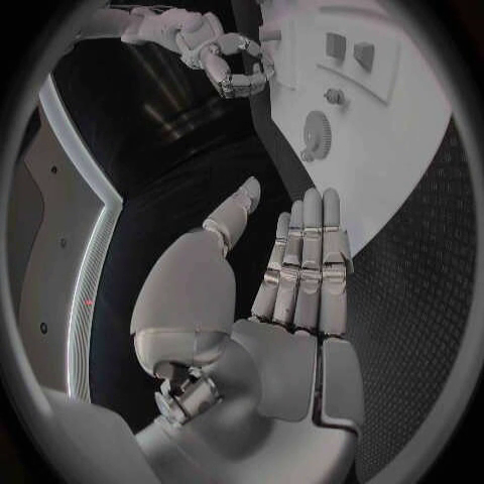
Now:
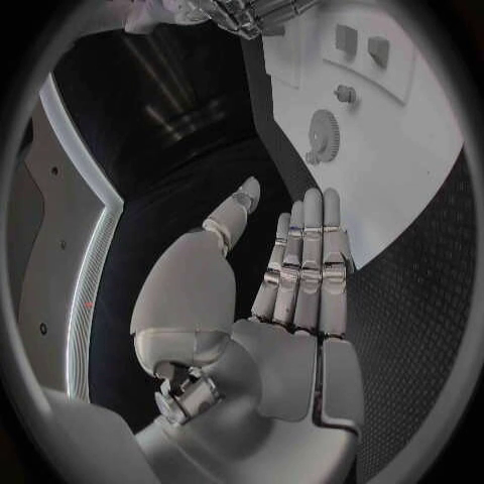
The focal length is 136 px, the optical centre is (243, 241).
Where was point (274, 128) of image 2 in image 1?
[272, 128]
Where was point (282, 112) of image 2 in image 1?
[280, 113]
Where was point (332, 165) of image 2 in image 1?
[325, 162]
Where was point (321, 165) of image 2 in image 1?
[314, 163]
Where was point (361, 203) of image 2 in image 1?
[352, 197]
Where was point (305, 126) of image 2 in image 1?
[300, 126]
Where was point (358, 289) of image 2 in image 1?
[351, 280]
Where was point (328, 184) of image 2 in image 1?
[322, 180]
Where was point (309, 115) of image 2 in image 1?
[304, 116]
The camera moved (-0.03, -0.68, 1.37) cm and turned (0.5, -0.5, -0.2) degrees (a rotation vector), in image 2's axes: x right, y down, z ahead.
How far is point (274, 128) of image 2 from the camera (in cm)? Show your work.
Match in image 1: (272, 128)
Lens distortion: too large to triangulate
Depth ≈ 38.2 cm
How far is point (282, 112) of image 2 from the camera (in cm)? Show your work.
Match in image 1: (280, 113)
Lens distortion: too large to triangulate
Depth ≈ 27.5 cm
